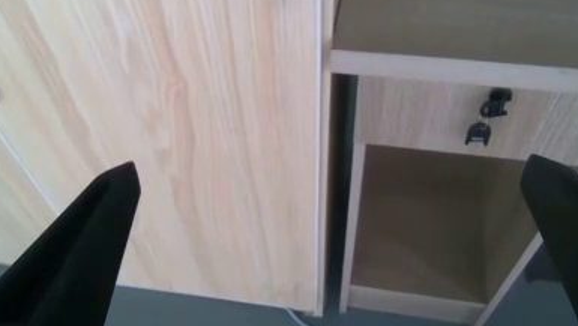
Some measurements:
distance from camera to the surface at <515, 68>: 48 centimeters.
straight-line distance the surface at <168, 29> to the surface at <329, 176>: 28 centimeters.
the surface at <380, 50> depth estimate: 49 centimeters.
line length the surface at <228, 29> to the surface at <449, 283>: 69 centimeters.
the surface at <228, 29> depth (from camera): 50 centimeters.
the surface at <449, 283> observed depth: 95 centimeters.
